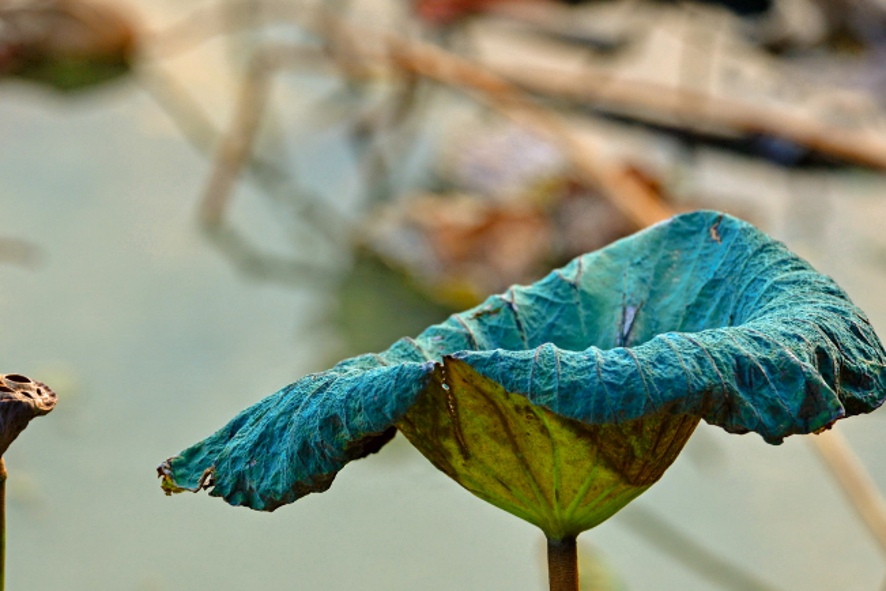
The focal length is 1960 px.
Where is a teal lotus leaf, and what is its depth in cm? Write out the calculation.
Location: (577, 375)
Endpoints: (163, 467), (860, 315)
Apparent size = √((860 − 163)² + (467 − 315)²) = 713 px
Real size ≈ 44.4 cm
Distance from the camera = focal length × real size / apparent size = 1960 × 44.4 / 713 = 122.1 cm
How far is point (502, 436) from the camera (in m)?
1.229
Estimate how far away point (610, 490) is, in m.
1.230
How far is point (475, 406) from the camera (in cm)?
122.3
